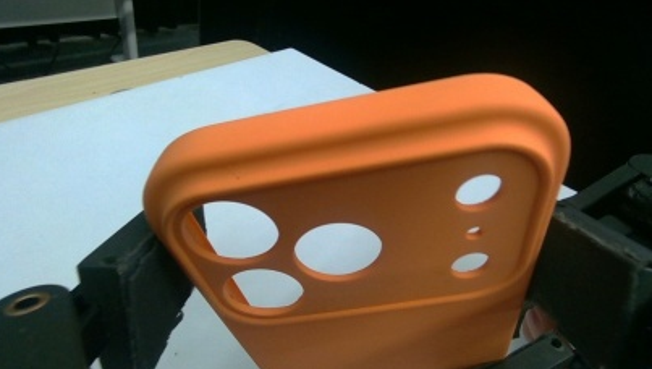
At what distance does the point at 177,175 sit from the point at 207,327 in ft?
0.530

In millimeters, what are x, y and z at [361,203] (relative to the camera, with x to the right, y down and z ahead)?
(6, 3, 64)

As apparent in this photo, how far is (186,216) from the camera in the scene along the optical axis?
67 millimetres

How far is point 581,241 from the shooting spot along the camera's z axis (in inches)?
2.66

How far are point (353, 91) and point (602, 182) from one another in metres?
0.346

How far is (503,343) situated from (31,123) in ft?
1.166

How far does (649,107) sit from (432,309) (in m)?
0.777

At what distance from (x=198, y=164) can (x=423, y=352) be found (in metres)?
0.080

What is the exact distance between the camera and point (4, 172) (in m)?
0.241

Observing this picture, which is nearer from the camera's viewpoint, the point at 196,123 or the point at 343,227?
the point at 343,227

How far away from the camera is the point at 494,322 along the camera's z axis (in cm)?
8.9

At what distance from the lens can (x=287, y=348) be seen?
3.79 inches

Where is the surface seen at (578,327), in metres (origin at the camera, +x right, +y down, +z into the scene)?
(0.051, 0.029, 0.071)

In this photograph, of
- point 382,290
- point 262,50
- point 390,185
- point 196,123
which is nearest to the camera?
point 390,185

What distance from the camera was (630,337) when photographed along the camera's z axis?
0.061 m

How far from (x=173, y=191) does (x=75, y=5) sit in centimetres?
180.6

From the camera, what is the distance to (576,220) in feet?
0.232

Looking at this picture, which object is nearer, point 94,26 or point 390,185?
point 390,185

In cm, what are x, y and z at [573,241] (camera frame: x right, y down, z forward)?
(4.9, 1.1, 7.0)

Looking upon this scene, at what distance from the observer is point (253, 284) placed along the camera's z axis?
22.2 centimetres

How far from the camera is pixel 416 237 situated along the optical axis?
0.229 ft

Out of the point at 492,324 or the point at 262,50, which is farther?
the point at 262,50

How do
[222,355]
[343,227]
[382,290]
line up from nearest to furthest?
1. [382,290]
2. [222,355]
3. [343,227]
